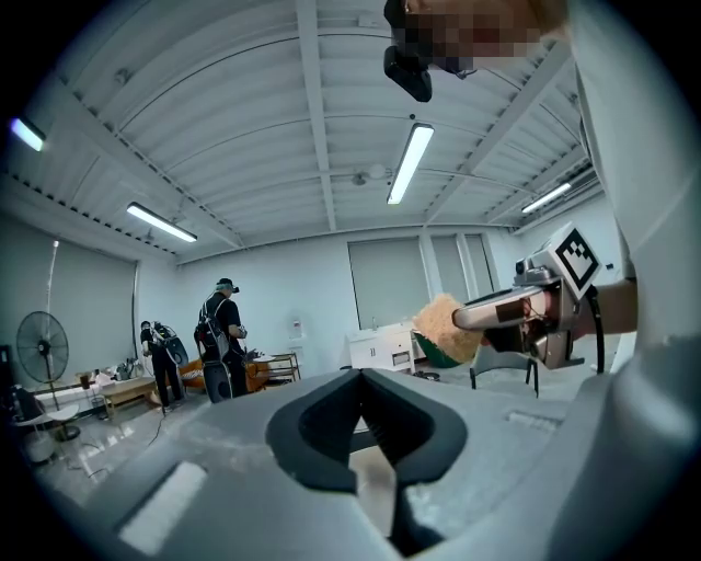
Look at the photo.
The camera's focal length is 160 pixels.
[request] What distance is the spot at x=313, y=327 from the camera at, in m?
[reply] 2.87 m
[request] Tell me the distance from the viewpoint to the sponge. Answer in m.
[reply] 0.19 m
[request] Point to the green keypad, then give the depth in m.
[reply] There isn't a green keypad in this view.
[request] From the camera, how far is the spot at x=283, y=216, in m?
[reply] 2.51 m
